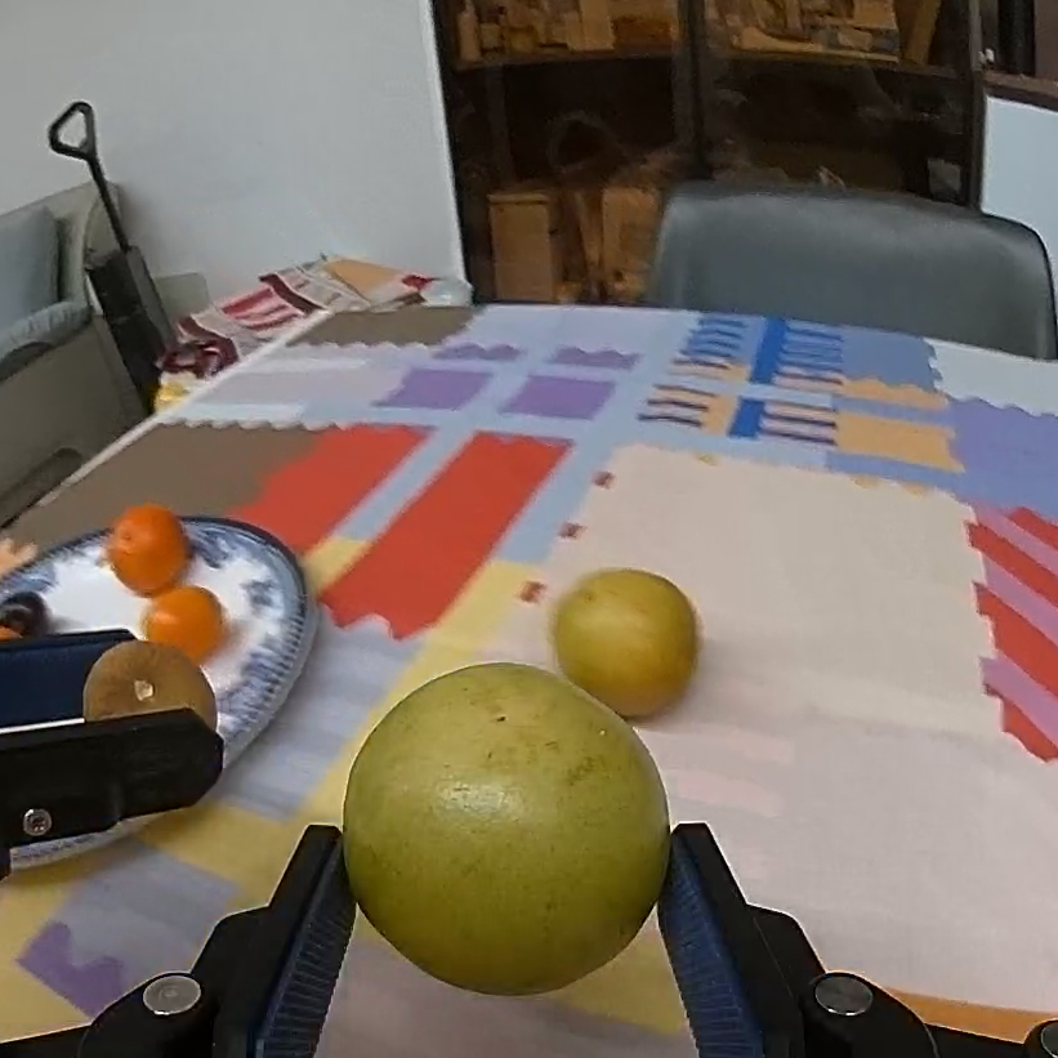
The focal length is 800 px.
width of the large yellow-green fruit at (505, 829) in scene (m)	0.04
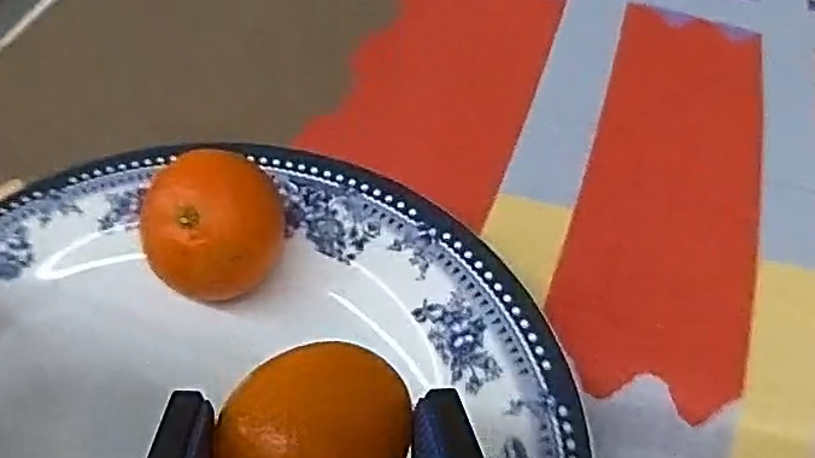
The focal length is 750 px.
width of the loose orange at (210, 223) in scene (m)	0.04
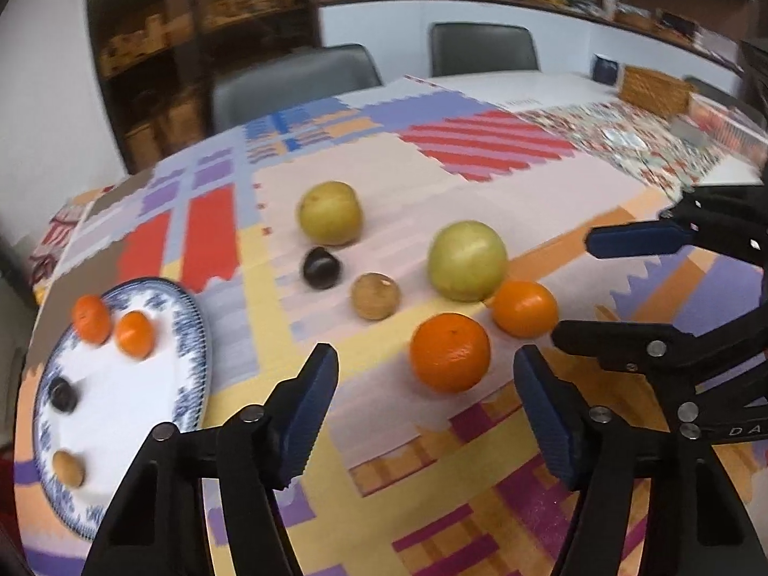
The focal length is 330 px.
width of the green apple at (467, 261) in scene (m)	0.05
